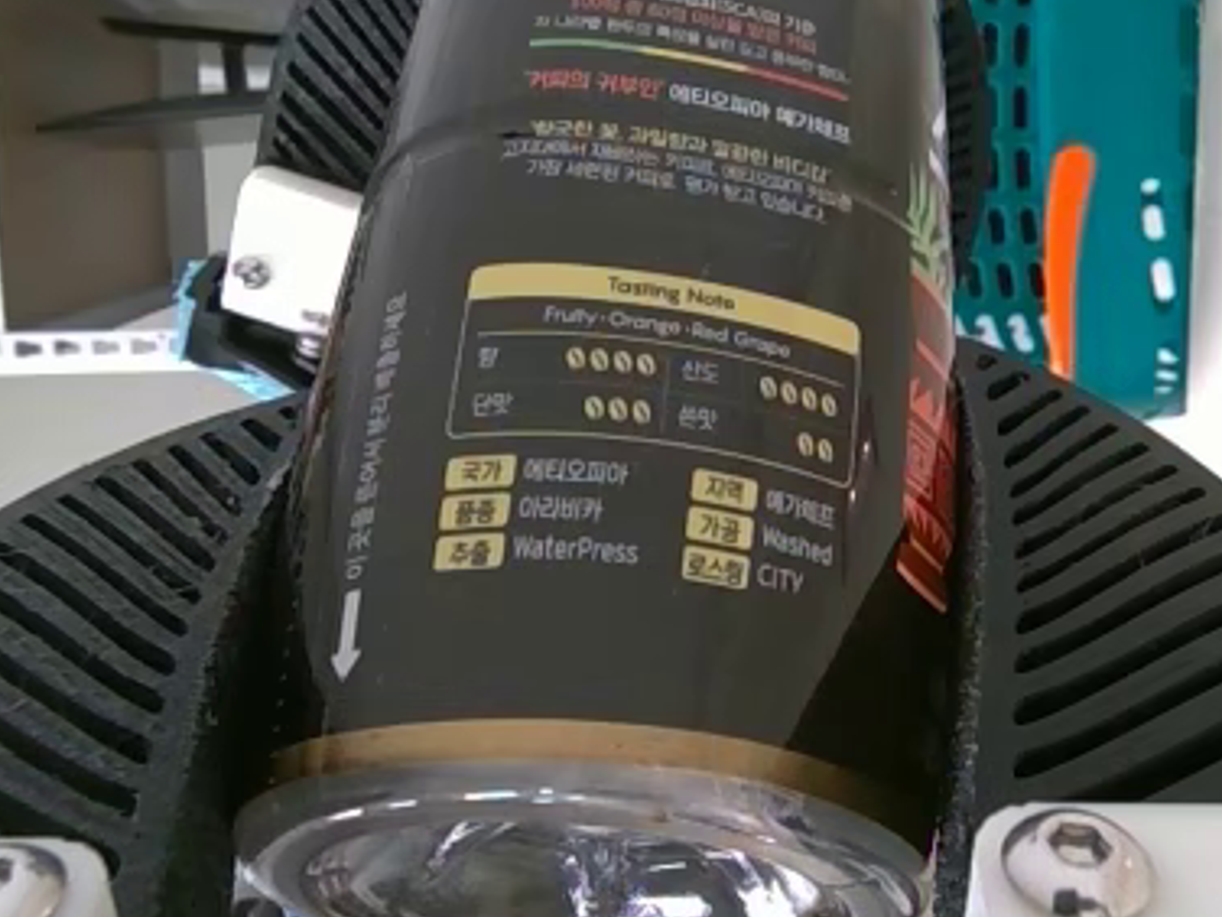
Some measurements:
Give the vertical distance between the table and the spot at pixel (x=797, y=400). 25.2 cm
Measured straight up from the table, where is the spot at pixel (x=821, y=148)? 24.6 cm
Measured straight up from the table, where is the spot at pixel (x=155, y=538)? 30.0 cm
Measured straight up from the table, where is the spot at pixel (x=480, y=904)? 27.8 cm
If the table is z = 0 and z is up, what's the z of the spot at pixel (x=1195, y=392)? 0.0 cm
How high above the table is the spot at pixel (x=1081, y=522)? 23.1 cm
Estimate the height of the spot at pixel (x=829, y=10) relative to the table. 24.3 cm
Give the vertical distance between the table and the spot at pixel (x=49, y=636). 30.5 cm
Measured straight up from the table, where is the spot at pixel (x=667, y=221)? 26.0 cm
